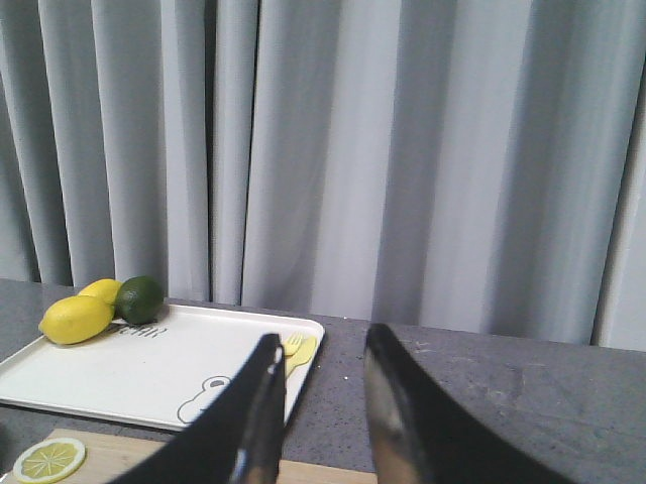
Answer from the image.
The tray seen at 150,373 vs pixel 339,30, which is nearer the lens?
Closer: the tray seen at 150,373
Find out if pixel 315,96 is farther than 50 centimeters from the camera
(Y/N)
Y.
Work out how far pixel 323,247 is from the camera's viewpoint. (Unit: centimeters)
It's about 83.0 centimeters away.
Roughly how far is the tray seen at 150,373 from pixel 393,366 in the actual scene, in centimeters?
Somewhere around 59.2 centimeters.
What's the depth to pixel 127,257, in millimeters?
Roughly 849 millimeters from the viewpoint.
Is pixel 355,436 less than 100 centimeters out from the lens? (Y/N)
Y.
